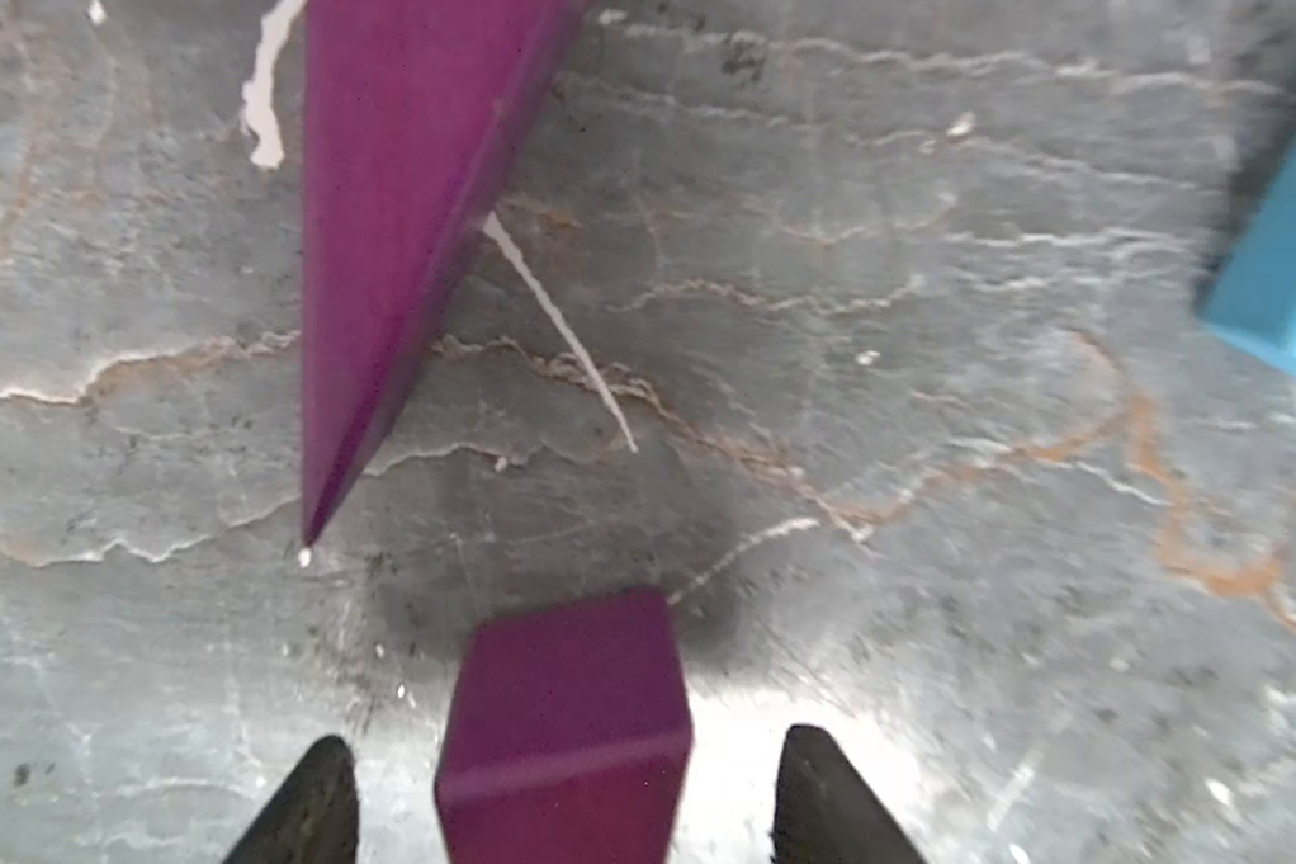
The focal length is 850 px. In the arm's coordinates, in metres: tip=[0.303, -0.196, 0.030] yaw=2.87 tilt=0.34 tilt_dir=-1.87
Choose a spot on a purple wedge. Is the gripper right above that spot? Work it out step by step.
Purple wedge: at (563, 837)
Spot straight below the gripper: (564, 792)
Error right in the picture ≈ 0.000 m
Error up in the picture ≈ 0.007 m (measured in the arm's xy plane; from this camera angle, the point appears below the landing spot)
Picture right, in the arm's axes = (cos(yaw), sin(yaw)) = (cos(2.87), sin(2.87)) = (-0.963, 0.268)
Picture up, in the arm's axes = (-sin(yaw), cos(yaw)) = (-0.268, -0.963)
Move = error right × picture right + error up × picture up = 0.000 × (-0.963, 0.268) + 0.007 × (-0.268, -0.963) = (-0.002, -0.007) m
Goal = tip + move = (0.303, -0.196) + (-0.002, -0.007) = (0.301, -0.203) m
Distance to move = √((-0.002)² + (-0.007)²) = 0.007 m
Lined up (within 0.02 m)? 0.007 < 0.02, so yes
